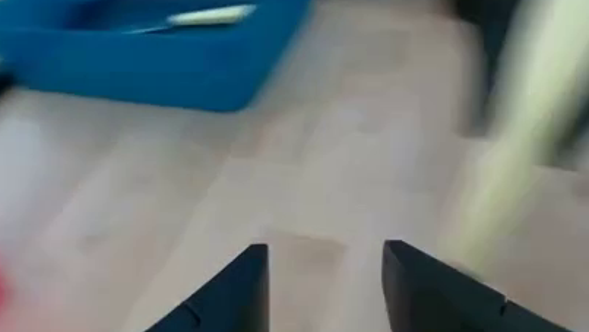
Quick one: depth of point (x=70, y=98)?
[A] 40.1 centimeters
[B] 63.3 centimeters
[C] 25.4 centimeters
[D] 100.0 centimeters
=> A
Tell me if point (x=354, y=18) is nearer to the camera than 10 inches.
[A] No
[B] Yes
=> A
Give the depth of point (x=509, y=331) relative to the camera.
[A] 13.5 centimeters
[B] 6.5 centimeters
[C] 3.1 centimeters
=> B
